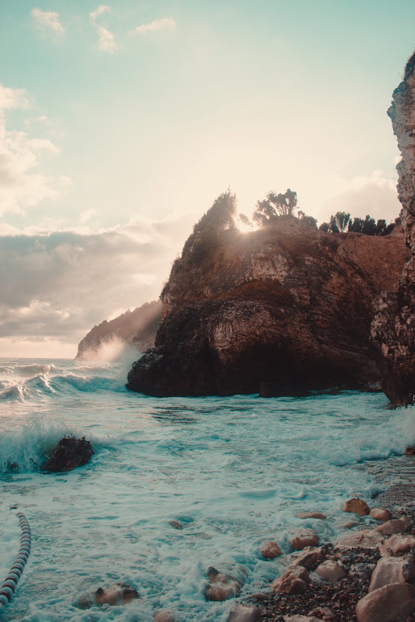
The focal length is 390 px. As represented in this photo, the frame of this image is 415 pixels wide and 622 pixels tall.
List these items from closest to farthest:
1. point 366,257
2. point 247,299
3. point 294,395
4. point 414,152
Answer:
point 414,152 < point 294,395 < point 247,299 < point 366,257

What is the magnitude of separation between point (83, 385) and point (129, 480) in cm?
1920

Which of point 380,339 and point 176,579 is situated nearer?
point 176,579

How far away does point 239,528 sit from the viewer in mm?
4605

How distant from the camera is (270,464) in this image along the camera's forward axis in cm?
731

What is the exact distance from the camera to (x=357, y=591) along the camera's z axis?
10.1ft

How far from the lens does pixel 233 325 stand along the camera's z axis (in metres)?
20.7

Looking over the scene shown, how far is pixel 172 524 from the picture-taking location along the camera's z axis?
4734mm

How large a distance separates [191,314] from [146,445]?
1499 centimetres

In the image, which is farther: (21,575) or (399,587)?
(21,575)

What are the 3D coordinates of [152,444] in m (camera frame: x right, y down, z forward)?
(-1.29, 3.13, 9.21)

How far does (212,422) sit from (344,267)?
56.3 feet

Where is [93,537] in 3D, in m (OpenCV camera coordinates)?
(-1.29, 2.56, 4.44)

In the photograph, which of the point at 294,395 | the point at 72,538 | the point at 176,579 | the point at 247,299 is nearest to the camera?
the point at 176,579

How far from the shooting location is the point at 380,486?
5.77 meters

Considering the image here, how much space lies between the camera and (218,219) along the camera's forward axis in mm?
33531

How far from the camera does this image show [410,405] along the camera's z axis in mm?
12109

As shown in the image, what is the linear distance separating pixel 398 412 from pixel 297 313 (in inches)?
423

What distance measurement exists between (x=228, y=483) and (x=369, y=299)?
20866 millimetres

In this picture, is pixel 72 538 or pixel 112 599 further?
pixel 72 538

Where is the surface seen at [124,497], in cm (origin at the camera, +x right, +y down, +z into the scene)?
(-121, 274, 574)

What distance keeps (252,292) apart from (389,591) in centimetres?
2108

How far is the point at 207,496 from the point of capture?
5664 mm
